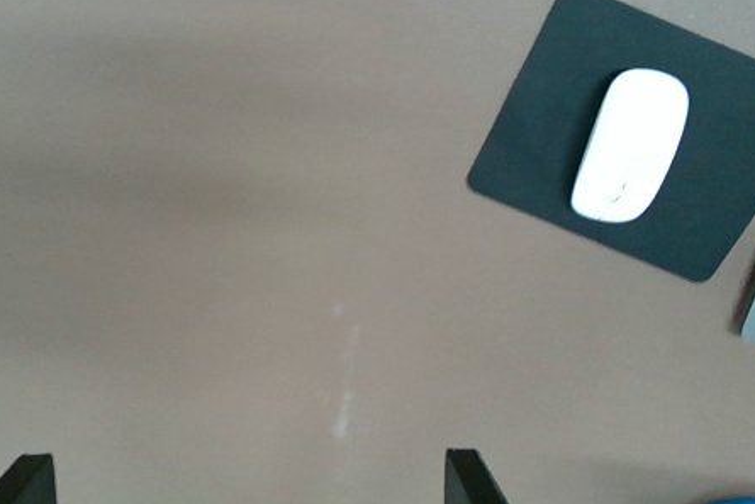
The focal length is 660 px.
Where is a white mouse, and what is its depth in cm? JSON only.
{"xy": [635, 138], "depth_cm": 45.4}
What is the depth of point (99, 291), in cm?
57.7
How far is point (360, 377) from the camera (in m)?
0.577
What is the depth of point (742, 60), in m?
0.449
